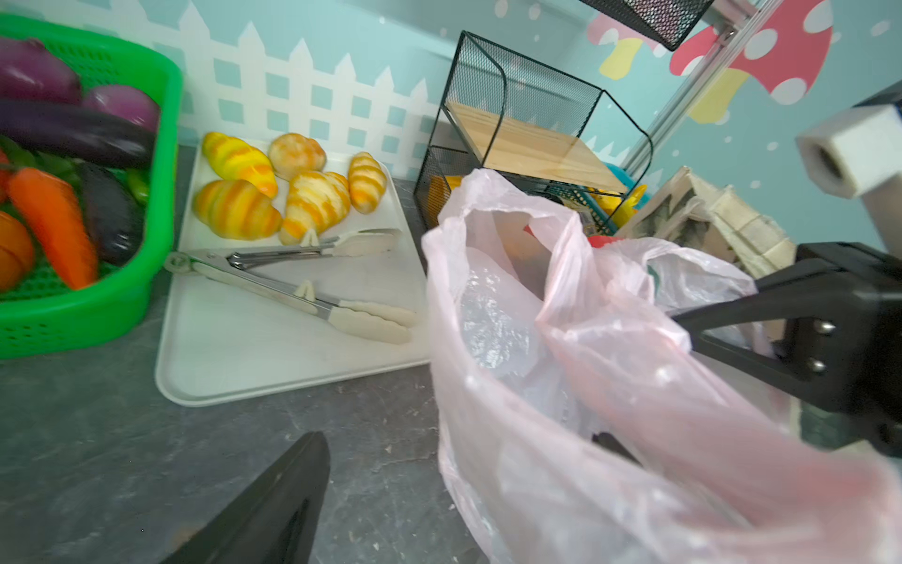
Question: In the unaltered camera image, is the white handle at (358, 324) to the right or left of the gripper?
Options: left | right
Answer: left

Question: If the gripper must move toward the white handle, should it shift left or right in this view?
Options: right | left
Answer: left

